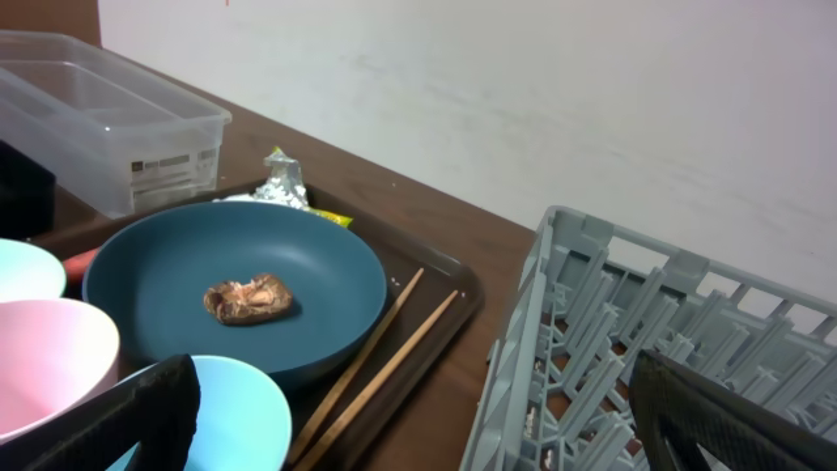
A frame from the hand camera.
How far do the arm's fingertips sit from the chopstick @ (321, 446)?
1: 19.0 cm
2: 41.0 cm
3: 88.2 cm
1
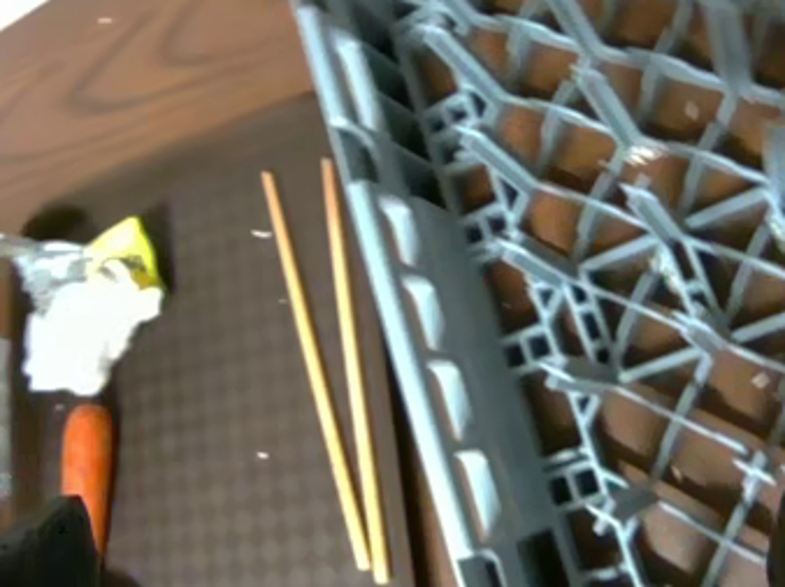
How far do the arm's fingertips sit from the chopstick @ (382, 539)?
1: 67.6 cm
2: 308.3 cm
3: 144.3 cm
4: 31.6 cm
4
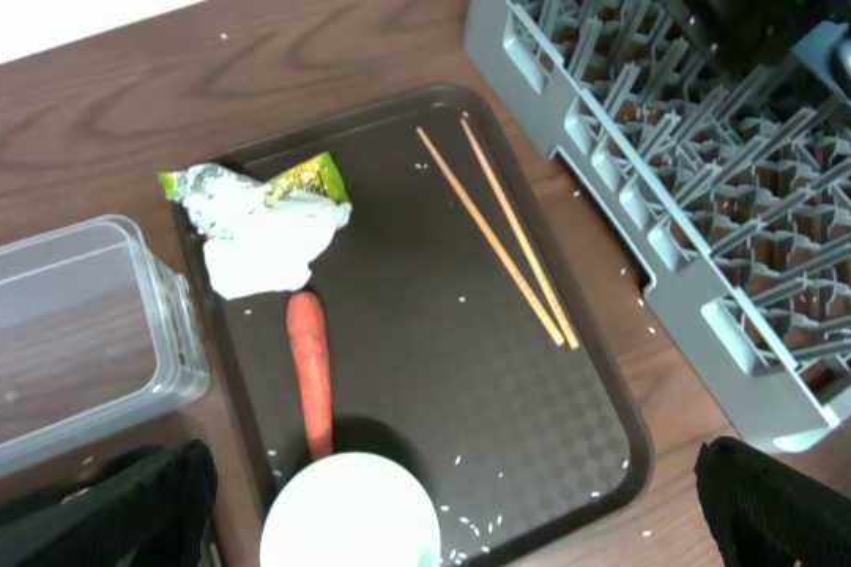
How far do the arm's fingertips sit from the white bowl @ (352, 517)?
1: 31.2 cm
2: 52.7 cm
1
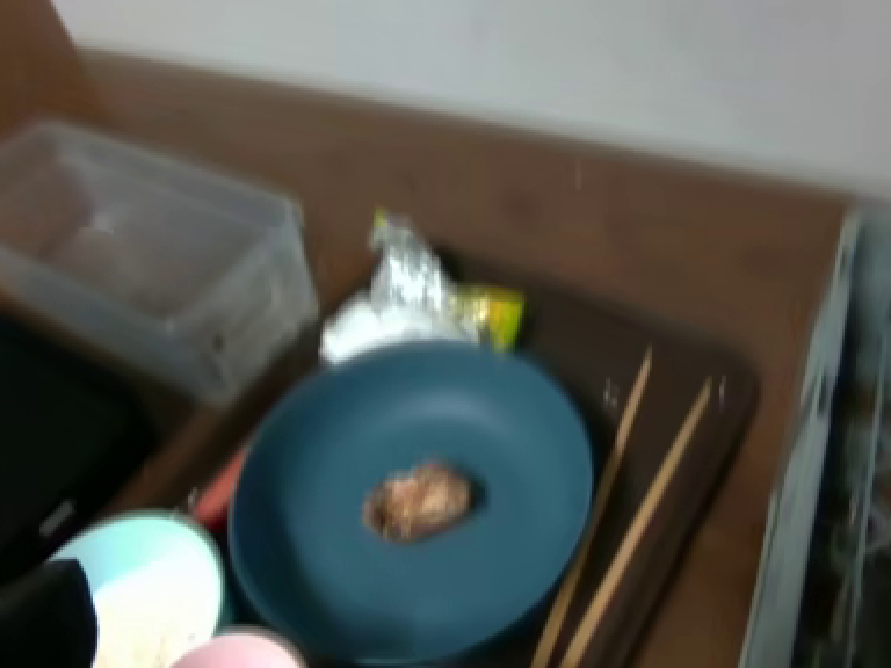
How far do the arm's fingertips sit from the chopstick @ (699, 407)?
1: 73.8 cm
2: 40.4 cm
2
